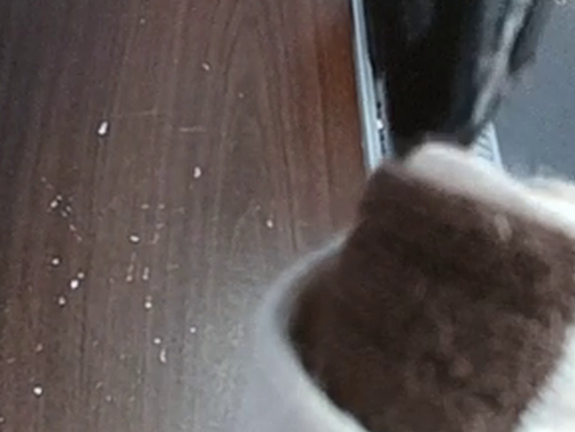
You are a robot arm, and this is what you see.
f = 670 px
(1) Nearer to camera: point (284, 199), or point (451, 262)?
Solution: Point (451, 262).
(2) Say how far point (312, 102) is from point (129, 54).
Solution: 13.4 cm.
(3) Of point (312, 102) and point (12, 100), which is a longer way from the camera?
Solution: Point (312, 102).
(4) From this vantage point, how far off is point (250, 113)?
Solution: 45.0 cm.
(5) From where this photo was taken, how far away is point (129, 54)?
Solution: 43.4 cm.
